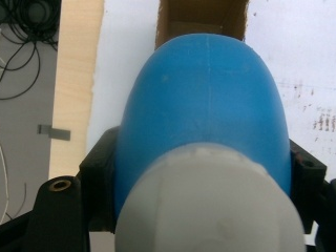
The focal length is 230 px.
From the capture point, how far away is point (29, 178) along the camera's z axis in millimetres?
1162

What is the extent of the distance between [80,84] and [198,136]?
1.432ft

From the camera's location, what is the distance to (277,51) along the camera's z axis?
1.340 feet

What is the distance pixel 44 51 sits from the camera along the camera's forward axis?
1.095 metres

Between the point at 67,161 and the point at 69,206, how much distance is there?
1.480 ft

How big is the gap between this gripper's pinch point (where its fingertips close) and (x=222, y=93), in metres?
0.048

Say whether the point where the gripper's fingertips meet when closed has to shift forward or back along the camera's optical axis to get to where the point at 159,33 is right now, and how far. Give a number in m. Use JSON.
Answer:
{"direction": "forward", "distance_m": 0.149}

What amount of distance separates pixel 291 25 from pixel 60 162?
0.515m

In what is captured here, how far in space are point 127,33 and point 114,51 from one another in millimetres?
41

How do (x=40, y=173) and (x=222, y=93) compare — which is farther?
(x=40, y=173)

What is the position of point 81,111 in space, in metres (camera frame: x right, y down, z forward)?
(-0.174, -0.028, 0.457)

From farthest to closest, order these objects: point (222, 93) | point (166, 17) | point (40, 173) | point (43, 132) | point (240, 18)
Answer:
point (40, 173)
point (43, 132)
point (166, 17)
point (240, 18)
point (222, 93)

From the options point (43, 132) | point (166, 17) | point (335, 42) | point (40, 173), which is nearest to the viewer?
point (166, 17)

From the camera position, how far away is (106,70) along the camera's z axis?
0.433 m

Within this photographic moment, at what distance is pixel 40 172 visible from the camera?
3.799ft

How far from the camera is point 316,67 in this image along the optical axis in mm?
408

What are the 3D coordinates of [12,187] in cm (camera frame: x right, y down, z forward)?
(-80.3, 31.9, 116.9)

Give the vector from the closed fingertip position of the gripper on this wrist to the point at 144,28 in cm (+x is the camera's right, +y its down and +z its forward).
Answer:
(-5.3, -18.8, 31.0)

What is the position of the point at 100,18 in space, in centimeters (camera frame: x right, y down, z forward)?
(-13.1, -20.7, 43.7)

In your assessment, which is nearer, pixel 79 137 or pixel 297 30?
pixel 297 30

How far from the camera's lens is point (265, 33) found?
0.407 meters

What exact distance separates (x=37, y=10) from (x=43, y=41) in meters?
0.140

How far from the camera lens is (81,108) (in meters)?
0.457

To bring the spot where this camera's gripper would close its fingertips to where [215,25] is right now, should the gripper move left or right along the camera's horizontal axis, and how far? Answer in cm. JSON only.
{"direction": "right", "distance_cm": 7.4}

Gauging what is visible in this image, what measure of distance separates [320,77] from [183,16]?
0.269m

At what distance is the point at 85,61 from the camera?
0.447m

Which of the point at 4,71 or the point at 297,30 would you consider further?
the point at 4,71
